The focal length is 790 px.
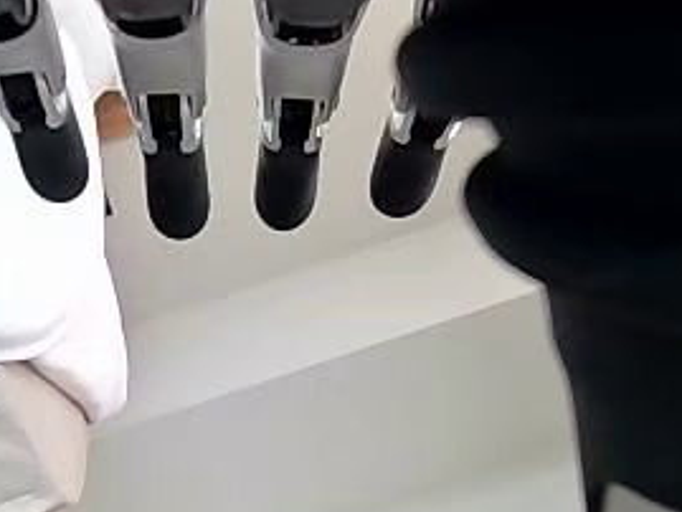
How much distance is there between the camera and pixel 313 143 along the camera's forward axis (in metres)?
0.169

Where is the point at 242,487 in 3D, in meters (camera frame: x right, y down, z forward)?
(-0.278, 0.651, 2.144)

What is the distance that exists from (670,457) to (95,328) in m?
0.809

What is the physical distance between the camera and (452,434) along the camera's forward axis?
221.0cm

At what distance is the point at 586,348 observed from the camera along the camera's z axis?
7.2cm

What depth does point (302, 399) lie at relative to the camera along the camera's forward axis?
2.034m

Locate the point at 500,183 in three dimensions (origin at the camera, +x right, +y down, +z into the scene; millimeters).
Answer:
(14, -6, 71)

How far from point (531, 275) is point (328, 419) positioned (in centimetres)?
206.3

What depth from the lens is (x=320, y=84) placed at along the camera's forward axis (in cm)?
15.3

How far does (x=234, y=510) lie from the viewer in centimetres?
218.2

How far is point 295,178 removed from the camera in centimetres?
17.7

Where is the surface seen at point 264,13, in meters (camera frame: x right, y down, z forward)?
(-0.013, -0.039, 0.138)

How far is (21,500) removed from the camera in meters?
0.713

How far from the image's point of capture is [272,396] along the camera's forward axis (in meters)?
2.009
